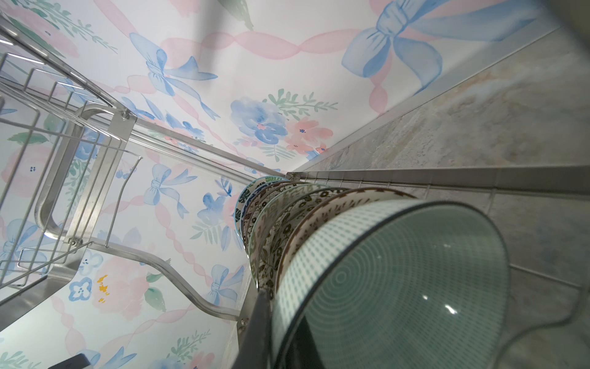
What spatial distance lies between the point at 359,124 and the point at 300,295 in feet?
1.170

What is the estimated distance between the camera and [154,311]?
67.4cm

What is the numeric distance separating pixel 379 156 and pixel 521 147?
5.43 inches

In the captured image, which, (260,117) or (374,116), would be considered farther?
(260,117)

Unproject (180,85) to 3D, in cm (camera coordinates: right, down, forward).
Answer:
(-20.5, -19.2, 42.9)

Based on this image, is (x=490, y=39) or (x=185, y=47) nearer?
(x=490, y=39)

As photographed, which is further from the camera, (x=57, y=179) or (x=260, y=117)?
(x=260, y=117)

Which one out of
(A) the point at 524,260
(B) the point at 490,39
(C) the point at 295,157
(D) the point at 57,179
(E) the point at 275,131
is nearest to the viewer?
(A) the point at 524,260

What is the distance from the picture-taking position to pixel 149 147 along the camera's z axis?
2.447ft

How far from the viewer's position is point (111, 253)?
0.322 m

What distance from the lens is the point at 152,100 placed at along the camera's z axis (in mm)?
519

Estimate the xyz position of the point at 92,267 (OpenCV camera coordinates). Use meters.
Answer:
(-0.573, 0.239, 0.635)

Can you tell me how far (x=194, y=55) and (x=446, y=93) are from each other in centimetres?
35.8

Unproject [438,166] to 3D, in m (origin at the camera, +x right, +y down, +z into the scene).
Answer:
(0.153, -0.016, 0.197)

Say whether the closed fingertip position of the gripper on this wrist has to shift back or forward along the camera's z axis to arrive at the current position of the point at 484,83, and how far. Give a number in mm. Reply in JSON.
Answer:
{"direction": "forward", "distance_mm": 87}

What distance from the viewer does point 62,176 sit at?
31.0 centimetres

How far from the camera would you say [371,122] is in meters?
0.348

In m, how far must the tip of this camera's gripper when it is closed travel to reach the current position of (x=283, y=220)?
0.062

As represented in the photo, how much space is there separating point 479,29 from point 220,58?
32.0cm

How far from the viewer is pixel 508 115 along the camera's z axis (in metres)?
0.158

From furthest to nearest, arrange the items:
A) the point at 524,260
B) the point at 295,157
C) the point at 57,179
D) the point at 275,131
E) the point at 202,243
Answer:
the point at 202,243
the point at 295,157
the point at 275,131
the point at 57,179
the point at 524,260

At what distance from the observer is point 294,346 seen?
0.062 metres

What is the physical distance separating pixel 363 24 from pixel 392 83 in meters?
0.087

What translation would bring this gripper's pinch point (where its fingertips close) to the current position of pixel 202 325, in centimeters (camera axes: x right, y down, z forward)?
(-26.4, 40.8, 62.4)

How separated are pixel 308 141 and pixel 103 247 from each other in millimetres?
413

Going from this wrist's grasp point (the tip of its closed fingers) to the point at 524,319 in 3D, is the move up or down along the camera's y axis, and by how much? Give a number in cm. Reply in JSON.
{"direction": "down", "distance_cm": 2.2}

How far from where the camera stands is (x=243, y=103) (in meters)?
0.418
